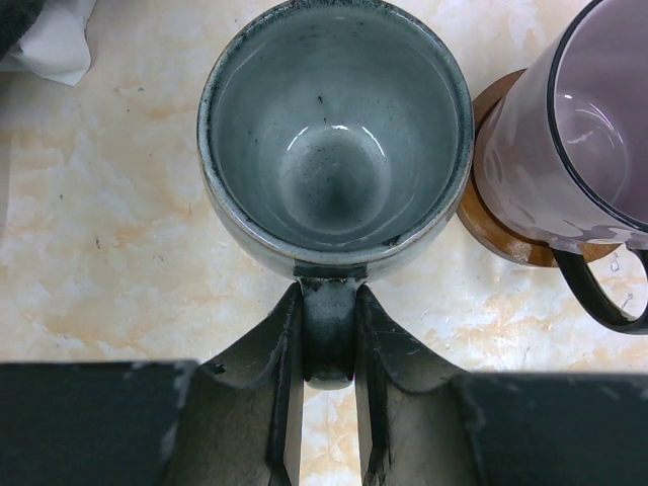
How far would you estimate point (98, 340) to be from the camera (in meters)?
0.220

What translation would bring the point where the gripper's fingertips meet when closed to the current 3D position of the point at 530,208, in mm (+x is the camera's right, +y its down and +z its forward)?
(82, -34, 14)

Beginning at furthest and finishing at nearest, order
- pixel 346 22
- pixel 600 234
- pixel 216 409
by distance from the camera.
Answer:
pixel 600 234 > pixel 346 22 > pixel 216 409

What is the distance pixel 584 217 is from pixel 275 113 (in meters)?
0.113

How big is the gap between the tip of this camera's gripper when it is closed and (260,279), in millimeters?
80

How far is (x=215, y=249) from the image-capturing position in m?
0.221

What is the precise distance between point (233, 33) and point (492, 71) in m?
0.150

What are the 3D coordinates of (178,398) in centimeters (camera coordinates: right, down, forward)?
(-1.3, 1.3, 3.3)

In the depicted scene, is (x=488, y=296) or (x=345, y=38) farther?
(x=488, y=296)

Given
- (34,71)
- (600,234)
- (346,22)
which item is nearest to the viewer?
(346,22)

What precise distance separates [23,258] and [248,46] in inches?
7.69

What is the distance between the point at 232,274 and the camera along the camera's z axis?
22.0 centimetres

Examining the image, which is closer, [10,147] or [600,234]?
[600,234]

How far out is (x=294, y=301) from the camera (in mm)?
118

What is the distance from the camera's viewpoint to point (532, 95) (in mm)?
138

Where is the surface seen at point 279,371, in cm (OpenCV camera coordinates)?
(-0.9, 2.4, 7.6)

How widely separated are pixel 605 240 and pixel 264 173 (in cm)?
13.4

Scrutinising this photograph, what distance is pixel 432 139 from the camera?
0.128 m

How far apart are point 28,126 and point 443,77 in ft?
0.772

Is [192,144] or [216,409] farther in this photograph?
[192,144]

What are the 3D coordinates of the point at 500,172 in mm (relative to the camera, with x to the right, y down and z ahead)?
(75, -31, 173)

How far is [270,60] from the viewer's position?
0.408ft

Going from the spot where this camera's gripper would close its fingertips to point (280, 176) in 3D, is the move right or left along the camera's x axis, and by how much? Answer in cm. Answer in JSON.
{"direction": "left", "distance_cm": 1.9}

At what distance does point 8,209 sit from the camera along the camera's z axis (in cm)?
22.4

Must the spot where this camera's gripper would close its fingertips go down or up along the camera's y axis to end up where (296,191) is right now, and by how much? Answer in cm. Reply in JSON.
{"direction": "up", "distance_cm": 3.8}

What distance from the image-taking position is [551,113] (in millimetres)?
126
